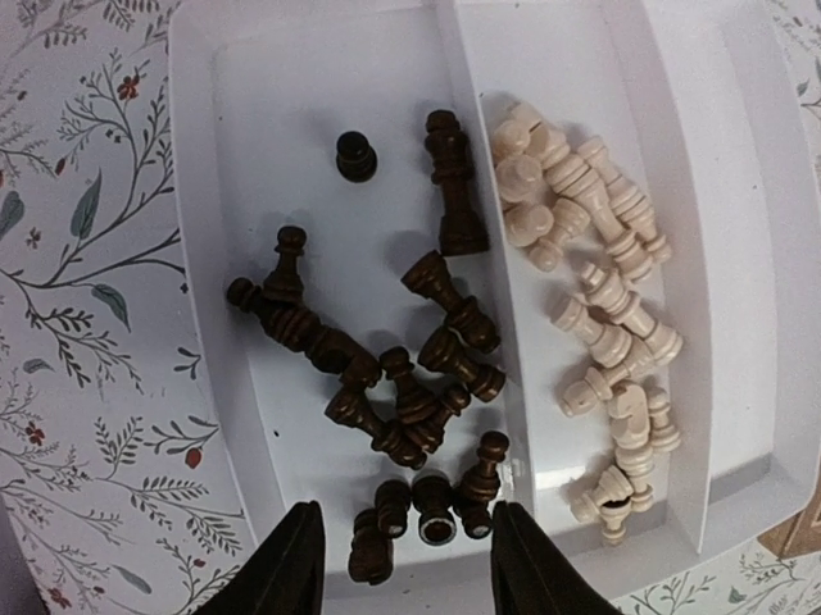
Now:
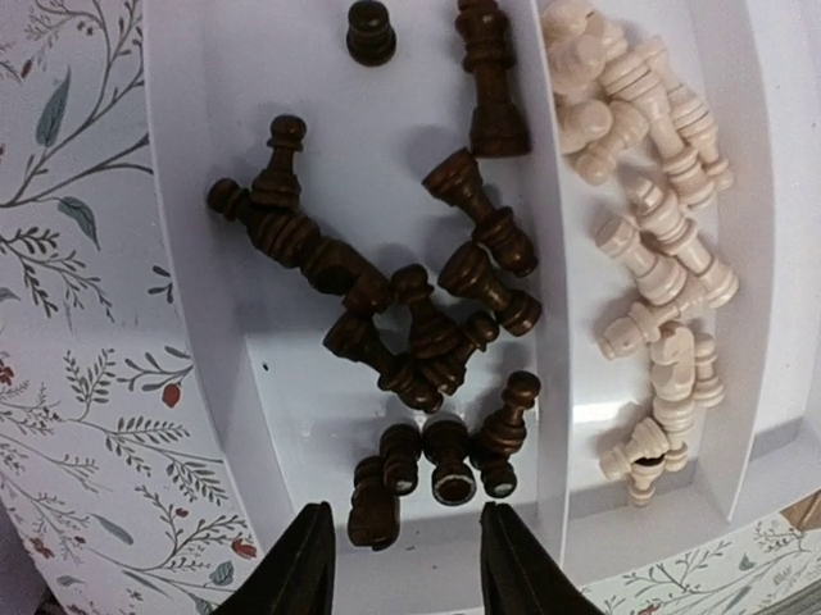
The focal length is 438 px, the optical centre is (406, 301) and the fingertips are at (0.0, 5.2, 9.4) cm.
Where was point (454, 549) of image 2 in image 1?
[444, 589]
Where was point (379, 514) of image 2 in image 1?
[374, 554]
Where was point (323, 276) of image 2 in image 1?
[324, 358]
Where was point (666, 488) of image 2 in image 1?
[639, 529]
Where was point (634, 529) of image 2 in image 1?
[610, 566]
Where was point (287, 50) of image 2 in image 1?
[288, 168]
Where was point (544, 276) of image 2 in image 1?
[505, 350]
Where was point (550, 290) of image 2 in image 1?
[510, 361]
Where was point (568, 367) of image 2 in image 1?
[526, 423]
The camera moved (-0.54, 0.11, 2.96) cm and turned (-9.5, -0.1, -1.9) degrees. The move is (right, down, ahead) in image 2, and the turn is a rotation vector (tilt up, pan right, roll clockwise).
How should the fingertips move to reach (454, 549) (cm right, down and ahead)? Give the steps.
In image 1: (444, 589)
Lens distortion: too large to triangulate
Depth: about 16.4 cm
Right of the camera: about 2.0 cm
Down from the camera: about 10.4 cm
Offset = (right, down, depth) - fingertips = (2.0, 10.4, 16.4) - (0.0, 5.2, 9.4) = (2.0, 5.2, 7.0) cm
Between the fingers? no
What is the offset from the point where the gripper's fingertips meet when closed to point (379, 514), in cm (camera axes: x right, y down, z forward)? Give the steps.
In image 1: (374, 554)
Lens distortion: too large to triangulate
Depth: about 12.5 cm
Right of the camera: about -0.9 cm
Down from the camera: about 6.6 cm
Offset = (right, down, depth) - fingertips = (-0.9, 6.6, 12.5) - (0.0, 5.2, 9.4) = (-0.9, 1.4, 3.1) cm
Between the fingers? no
